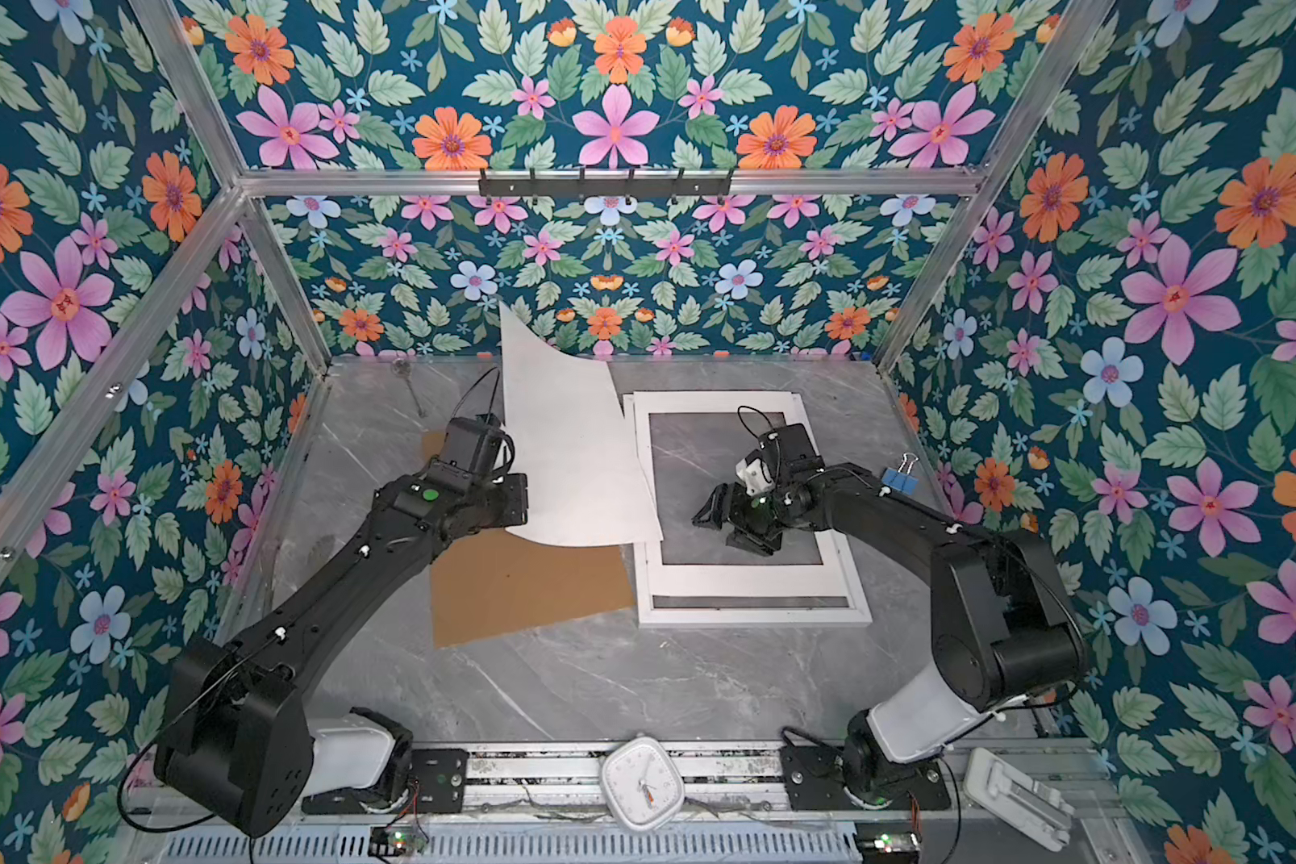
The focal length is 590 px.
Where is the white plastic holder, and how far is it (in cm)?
(1037, 811), 71.2 cm
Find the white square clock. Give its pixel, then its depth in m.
(642, 782), 0.720 m
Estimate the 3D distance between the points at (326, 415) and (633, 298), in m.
0.640
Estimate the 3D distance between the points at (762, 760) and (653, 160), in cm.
87.4
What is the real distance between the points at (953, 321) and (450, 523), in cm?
97.1
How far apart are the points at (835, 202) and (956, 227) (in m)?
0.208
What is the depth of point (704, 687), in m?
0.827
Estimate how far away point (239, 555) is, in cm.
98.7
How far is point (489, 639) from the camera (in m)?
0.870
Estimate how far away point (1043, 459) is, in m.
0.864
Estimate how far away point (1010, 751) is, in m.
0.785
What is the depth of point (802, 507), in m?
0.691
